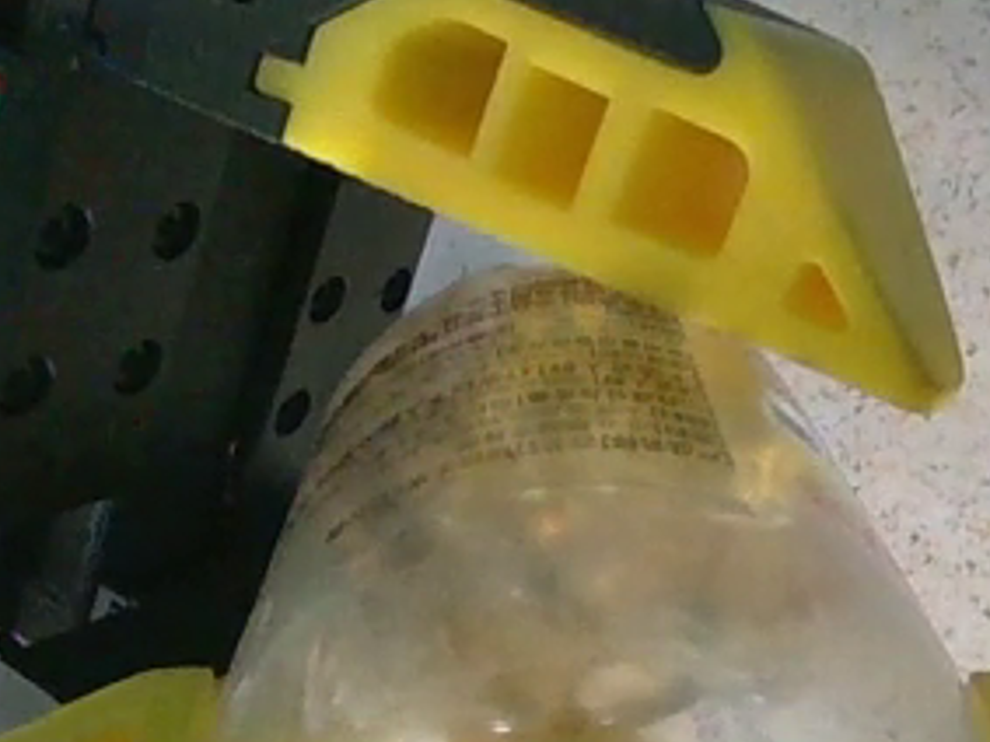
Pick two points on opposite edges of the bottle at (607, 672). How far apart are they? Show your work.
Physical span ≈ 4.4 cm
Opposite edges: (236, 672), (953, 672)
Span in the image = 953 - 236 = 717 px
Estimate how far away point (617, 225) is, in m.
0.12
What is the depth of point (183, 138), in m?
0.14
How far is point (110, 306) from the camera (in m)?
0.14
